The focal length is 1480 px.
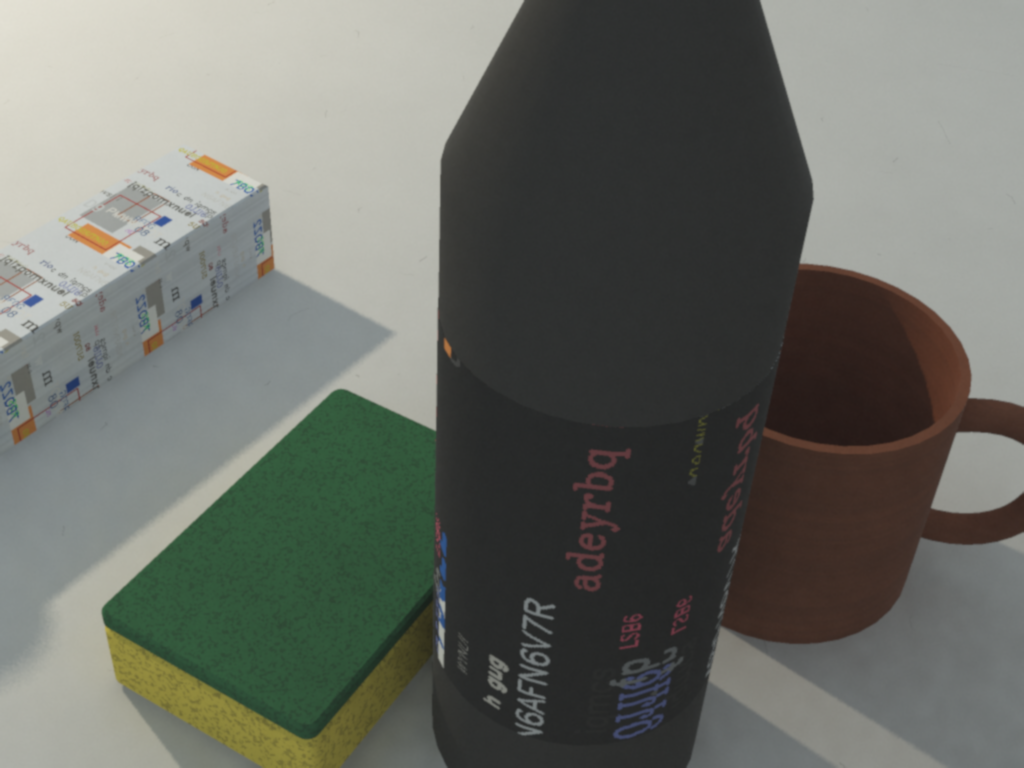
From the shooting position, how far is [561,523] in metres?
0.318

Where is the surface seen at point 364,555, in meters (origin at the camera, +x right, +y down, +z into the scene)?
(-0.042, 0.049, 0.425)

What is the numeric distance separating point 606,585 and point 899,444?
0.365ft

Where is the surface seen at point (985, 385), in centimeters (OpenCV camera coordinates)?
(17.3, 0.1, 54.2)

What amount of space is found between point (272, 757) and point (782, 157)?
21.9cm

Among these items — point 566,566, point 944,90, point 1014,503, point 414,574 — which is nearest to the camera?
point 566,566

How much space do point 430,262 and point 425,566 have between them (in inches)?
7.39

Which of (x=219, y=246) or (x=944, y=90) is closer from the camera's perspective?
(x=219, y=246)

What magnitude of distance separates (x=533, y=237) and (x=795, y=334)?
0.705 ft

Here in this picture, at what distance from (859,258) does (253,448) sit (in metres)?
0.257

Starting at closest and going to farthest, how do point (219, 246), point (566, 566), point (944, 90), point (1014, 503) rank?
point (566, 566), point (1014, 503), point (219, 246), point (944, 90)

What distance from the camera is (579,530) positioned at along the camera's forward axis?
319 millimetres

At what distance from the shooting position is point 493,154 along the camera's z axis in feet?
0.918

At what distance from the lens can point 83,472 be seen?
19.24 inches

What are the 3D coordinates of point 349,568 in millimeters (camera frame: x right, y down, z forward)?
(-46, 52, 421)

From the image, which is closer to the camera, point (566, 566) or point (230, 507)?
point (566, 566)

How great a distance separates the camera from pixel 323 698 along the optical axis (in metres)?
0.388

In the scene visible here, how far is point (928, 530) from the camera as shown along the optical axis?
457 millimetres

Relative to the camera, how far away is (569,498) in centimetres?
31.3

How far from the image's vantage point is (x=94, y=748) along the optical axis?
0.410m

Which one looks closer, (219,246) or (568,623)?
(568,623)

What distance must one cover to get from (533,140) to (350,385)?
265 mm

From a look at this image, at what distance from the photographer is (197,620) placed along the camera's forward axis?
0.405 meters
